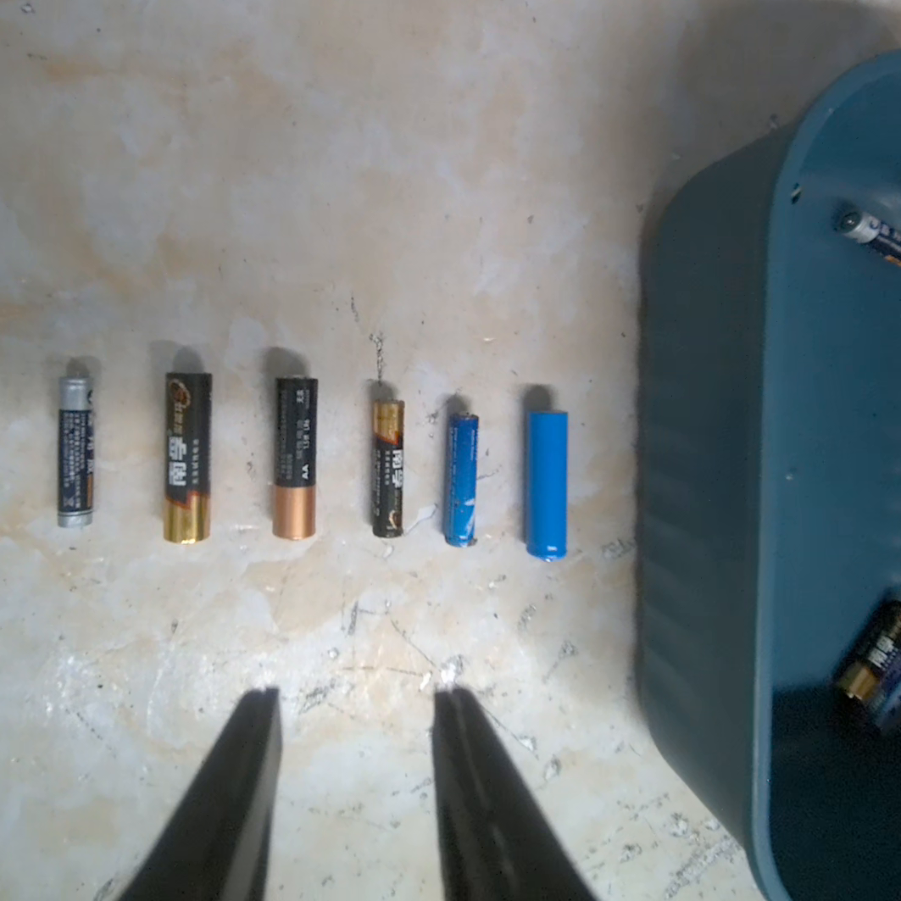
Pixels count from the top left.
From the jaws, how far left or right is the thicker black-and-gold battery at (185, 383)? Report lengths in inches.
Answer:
Close to 2.2 in to the left.
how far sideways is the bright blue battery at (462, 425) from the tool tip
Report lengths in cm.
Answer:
Just about 3.0 cm to the right.
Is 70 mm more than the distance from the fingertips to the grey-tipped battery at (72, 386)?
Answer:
no
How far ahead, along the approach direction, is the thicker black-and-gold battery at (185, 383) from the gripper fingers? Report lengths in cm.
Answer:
Approx. 9.1 cm.
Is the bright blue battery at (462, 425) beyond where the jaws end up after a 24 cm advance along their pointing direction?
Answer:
no
